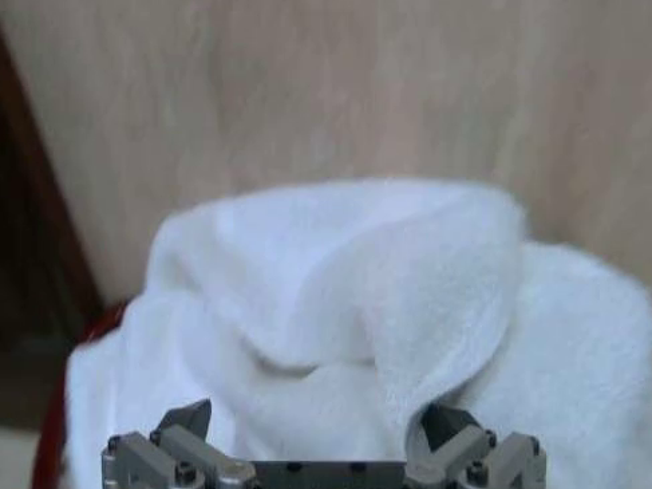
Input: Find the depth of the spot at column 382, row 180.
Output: 299 millimeters
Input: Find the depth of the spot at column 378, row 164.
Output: 294 millimeters
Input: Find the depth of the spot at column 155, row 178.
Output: 325 millimeters
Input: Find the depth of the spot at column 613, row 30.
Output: 242 millimeters
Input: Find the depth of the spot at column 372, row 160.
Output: 293 millimeters
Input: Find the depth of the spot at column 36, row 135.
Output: 312 millimeters
